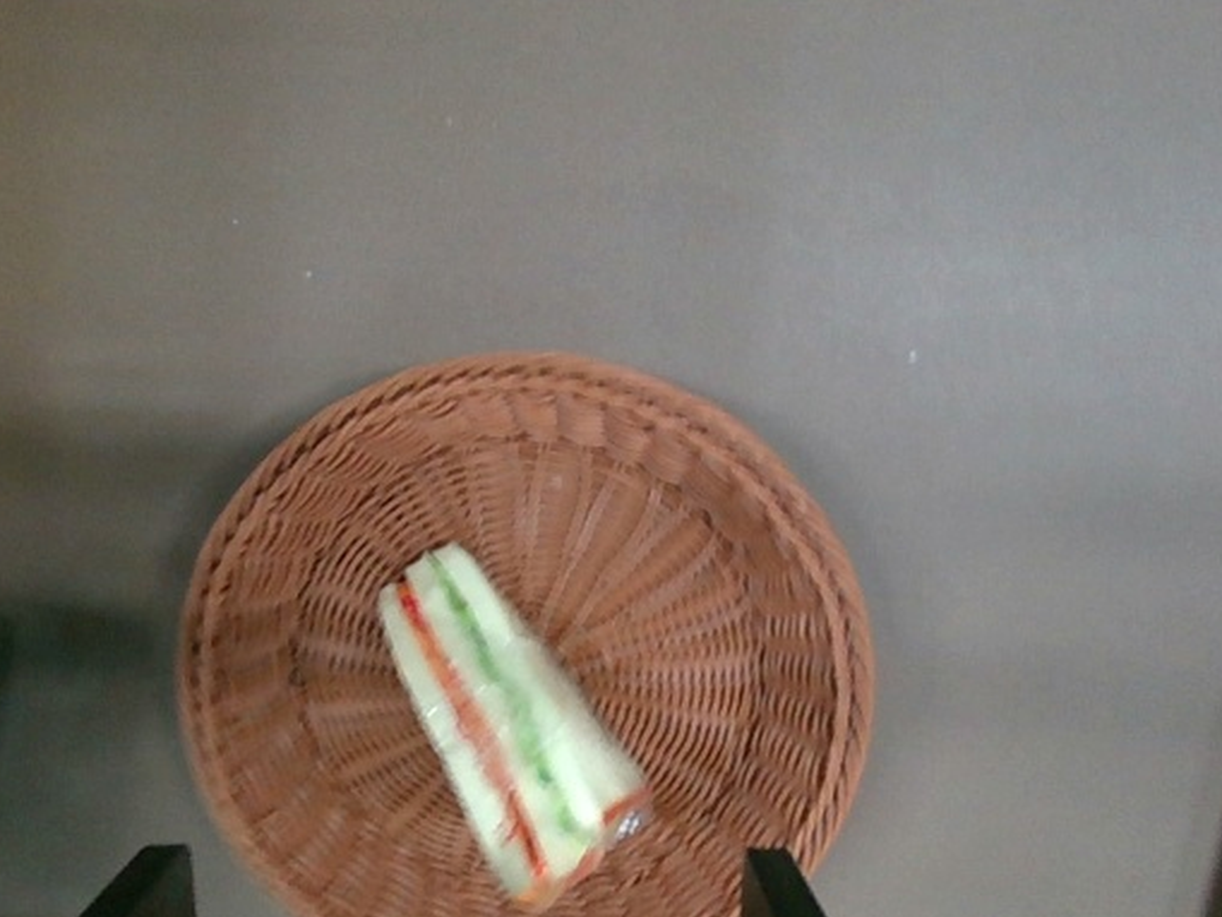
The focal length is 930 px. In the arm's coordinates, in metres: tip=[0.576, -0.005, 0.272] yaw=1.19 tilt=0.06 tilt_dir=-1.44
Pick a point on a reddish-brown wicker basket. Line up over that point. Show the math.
Reddish-brown wicker basket: at (651, 538)
Spot straight below the gripper: (544, 567)
Offset right in the image ≈ 0.048 m
Offset up in the image ≈ 0.013 m
Image right, in the arm's axes = (cos(yaw), sin(yaw)) = (cos(1.19), sin(1.19)) = (0.372, 0.928)
Image up, in the arm's axes = (-sin(yaw), cos(yaw)) = (-0.928, 0.372)
Move = offset right × image right + offset up × image up = 0.048 × (0.372, 0.928) + 0.013 × (-0.928, 0.372) = (0.006, 0.049) m
Target = tip + move = (0.576, -0.005) + (0.006, 0.049) = (0.582, 0.044) m
Distance to move = √(0.006² + 0.049²) = 0.049 m
Lined up to begin with (within 0.02 m)? 0.049 ≥ 0.02, so no
